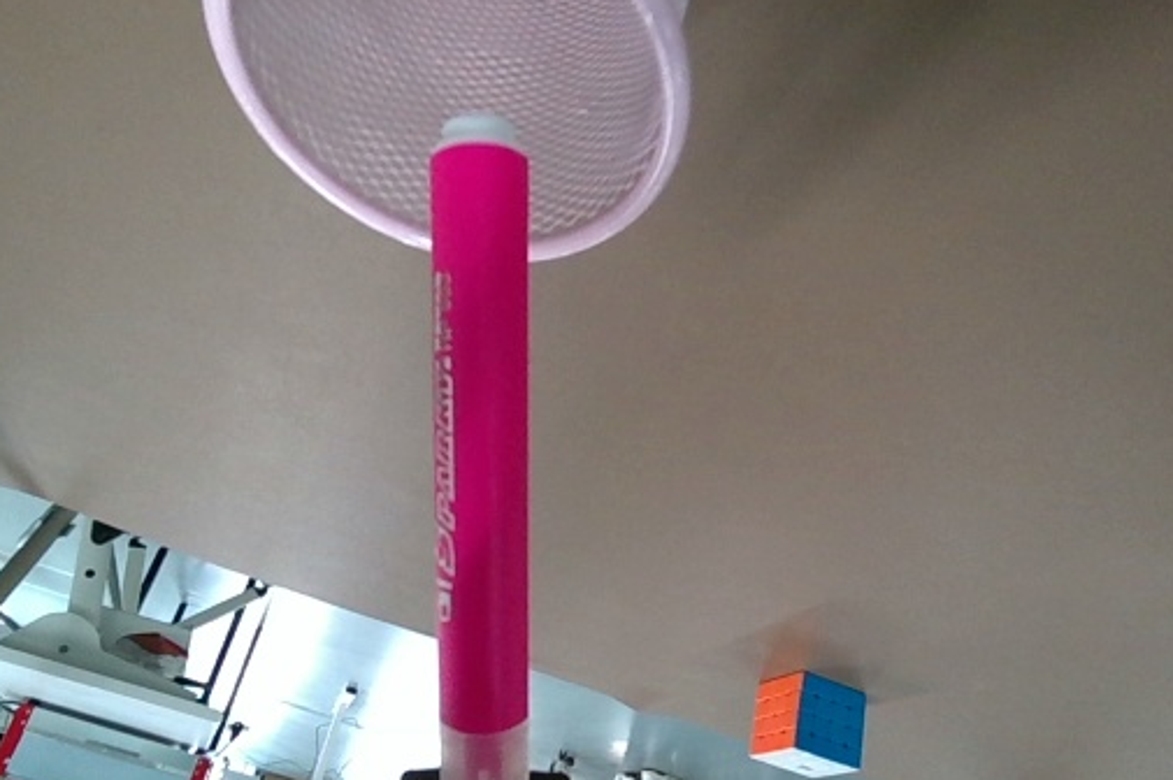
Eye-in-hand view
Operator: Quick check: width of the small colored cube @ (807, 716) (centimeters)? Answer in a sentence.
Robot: To fit around the small colored cube @ (807, 716), the fingers should spread 7.7 centimeters.
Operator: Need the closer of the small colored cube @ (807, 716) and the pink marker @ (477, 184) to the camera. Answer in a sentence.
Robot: Of the small colored cube @ (807, 716) and the pink marker @ (477, 184), the lower depth value goes to the pink marker.
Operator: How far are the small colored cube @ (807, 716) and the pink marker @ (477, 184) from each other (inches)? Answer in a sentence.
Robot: Between the small colored cube @ (807, 716) and the pink marker @ (477, 184), the distance is 23.5 inches.
